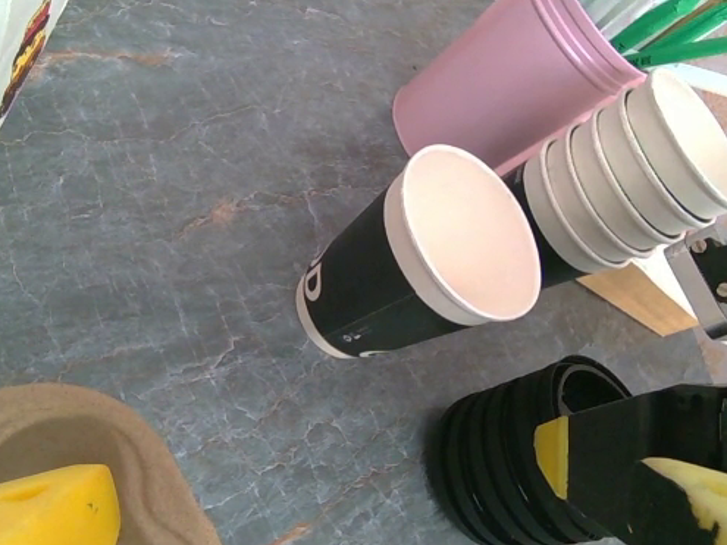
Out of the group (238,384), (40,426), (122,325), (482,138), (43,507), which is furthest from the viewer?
(482,138)

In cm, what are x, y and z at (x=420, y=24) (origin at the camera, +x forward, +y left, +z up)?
(53.6, -5.3, 23.0)

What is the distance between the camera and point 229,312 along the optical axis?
29.6 centimetres

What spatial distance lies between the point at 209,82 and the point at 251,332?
0.158m

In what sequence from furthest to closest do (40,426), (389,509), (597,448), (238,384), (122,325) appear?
1. (389,509)
2. (238,384)
3. (122,325)
4. (597,448)
5. (40,426)

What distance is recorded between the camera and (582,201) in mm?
309

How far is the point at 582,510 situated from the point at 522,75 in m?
0.262

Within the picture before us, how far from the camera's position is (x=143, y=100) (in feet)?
1.032

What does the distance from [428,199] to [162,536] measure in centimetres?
16.8

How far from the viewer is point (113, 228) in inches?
10.84

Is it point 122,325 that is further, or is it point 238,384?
point 238,384

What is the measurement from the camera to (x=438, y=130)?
42.0 centimetres

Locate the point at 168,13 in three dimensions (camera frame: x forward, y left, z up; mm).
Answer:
(350, 119, 157)

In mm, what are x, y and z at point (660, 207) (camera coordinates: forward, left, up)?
(292, -150, 33)

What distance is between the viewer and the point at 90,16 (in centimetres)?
31.5

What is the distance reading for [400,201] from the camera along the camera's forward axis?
0.240m

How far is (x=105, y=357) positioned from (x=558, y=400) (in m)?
0.214

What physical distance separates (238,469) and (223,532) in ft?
0.091

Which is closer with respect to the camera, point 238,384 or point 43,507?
point 43,507

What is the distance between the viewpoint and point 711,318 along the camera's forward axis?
8.36 inches

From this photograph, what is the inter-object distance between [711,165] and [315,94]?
24.9cm

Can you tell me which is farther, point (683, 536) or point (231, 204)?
point (231, 204)

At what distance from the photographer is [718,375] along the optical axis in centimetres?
67.1
